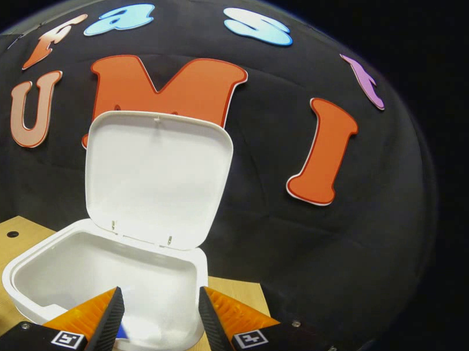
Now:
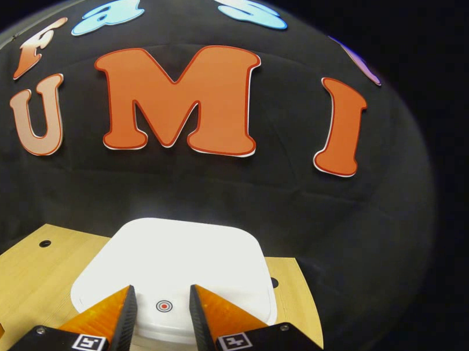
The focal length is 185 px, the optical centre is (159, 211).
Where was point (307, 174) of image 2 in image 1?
[278, 199]
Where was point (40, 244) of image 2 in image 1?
[8, 234]
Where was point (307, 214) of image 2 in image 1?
[275, 239]
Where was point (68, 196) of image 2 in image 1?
[42, 191]
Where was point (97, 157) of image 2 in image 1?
[75, 156]
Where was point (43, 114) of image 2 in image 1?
[36, 107]
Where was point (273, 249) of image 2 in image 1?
[236, 272]
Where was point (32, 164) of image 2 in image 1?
[16, 154]
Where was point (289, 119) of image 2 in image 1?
[268, 140]
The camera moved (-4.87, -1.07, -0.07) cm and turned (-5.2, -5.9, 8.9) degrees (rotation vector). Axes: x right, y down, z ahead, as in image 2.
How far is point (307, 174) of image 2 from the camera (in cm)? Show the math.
Match in image 1: (278, 199)
Lens distortion: too large to triangulate
Depth ≈ 32.3 cm
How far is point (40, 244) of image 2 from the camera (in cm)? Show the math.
Match in image 1: (8, 234)
Lens distortion: too large to triangulate
Depth ≈ 62.4 cm
